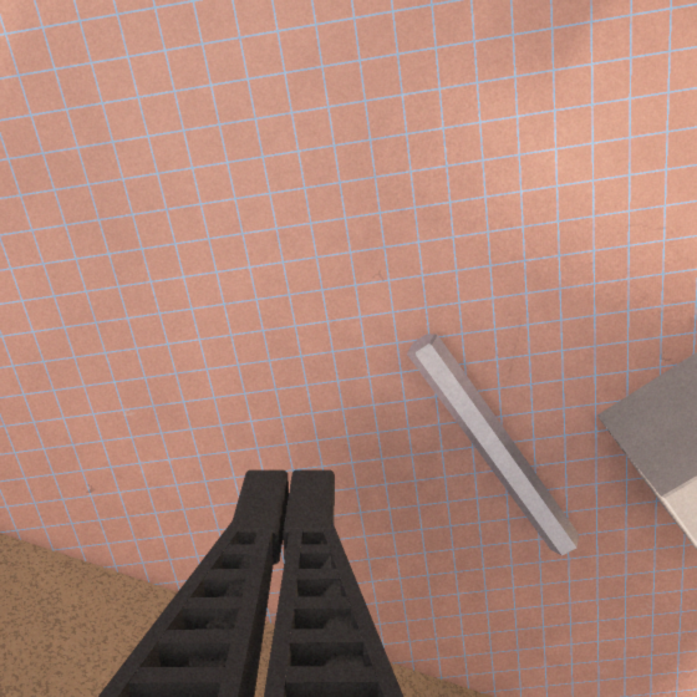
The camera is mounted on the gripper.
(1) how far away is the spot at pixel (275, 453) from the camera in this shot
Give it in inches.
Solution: Around 6.6 in
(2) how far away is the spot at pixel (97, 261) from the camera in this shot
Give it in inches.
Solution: Around 5.9 in
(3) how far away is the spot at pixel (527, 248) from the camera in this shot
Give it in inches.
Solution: Around 5.8 in
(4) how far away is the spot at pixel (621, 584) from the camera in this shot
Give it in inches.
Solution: Around 7.2 in
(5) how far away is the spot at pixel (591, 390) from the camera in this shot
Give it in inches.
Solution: Around 6.3 in
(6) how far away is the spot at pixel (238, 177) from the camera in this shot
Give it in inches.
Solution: Around 5.6 in
